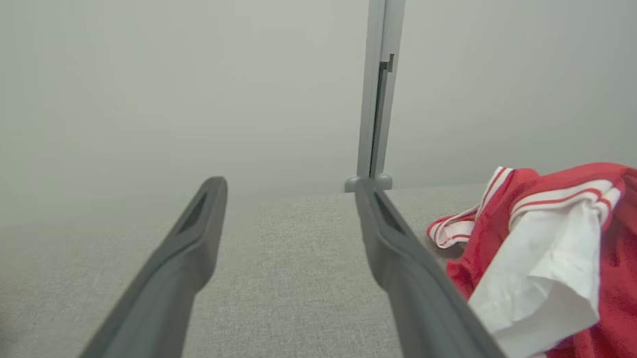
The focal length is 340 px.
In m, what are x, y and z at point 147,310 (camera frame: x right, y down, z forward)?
(-0.033, 0.025, 0.063)

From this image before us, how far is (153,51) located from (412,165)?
580mm

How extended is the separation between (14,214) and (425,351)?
893 mm

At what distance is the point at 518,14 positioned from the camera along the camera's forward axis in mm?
649

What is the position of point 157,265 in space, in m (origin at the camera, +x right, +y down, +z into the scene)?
(-0.035, 0.019, 0.071)

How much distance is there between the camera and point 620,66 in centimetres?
73.4

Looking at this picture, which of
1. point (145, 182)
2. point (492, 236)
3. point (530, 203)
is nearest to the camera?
point (530, 203)

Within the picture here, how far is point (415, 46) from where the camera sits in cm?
65.0

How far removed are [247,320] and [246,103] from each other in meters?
0.47

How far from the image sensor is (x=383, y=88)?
2.243ft

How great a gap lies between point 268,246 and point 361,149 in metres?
0.44

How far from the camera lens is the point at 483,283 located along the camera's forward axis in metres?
0.21

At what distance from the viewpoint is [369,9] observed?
60.0cm

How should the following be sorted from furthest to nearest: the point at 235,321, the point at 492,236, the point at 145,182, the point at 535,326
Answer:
the point at 145,182, the point at 492,236, the point at 235,321, the point at 535,326

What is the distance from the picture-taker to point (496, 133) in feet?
2.52

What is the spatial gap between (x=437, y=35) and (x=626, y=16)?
41.3 cm

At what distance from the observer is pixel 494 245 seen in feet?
0.90

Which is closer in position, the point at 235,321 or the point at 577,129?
the point at 235,321

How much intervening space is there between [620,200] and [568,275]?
59mm

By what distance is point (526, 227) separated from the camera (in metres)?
0.21

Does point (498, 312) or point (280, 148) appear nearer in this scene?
point (498, 312)

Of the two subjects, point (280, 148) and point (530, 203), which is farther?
point (280, 148)

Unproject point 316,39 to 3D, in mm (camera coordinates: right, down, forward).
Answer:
(-4, -256, 608)
